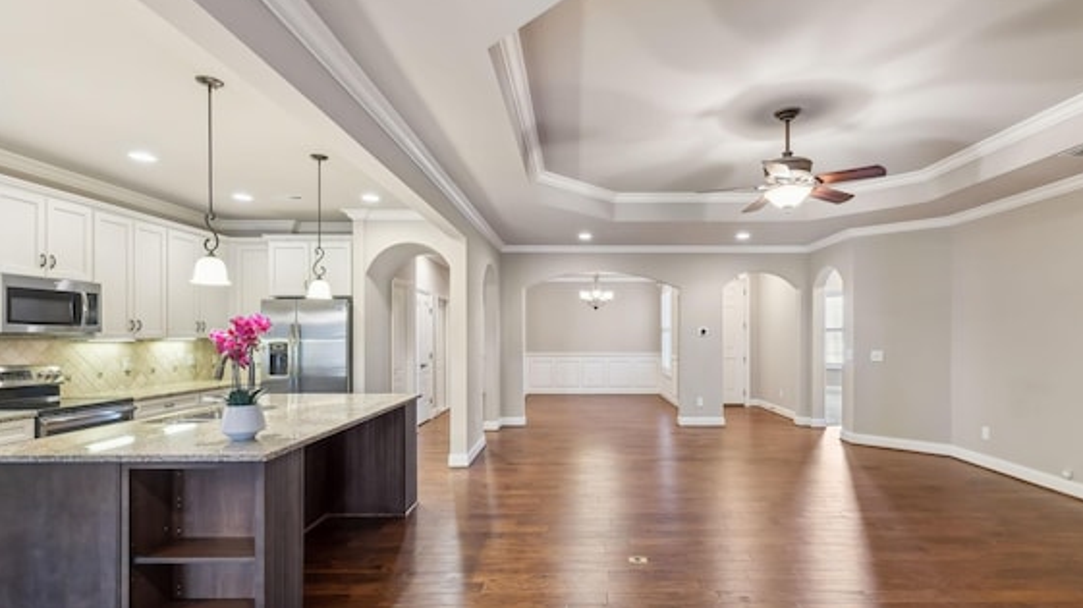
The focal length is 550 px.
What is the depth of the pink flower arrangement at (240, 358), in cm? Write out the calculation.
Edge pixels: (240, 315), (240, 406)
Physical size ≈ 39.5 cm
Size in pixels = 406 - 315 = 91 px
Depth = focal length * physical size / size in pixels = 550 * 39.5 / 91 = 238.7 cm
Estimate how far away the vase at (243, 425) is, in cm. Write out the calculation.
Edge pixels: (221, 423), (265, 423)
Physical size ≈ 19.2 cm
Size in pixels = 265 - 221 = 44 px
Depth = focal length * physical size / size in pixels = 550 * 19.2 / 44 = 240.0 cm
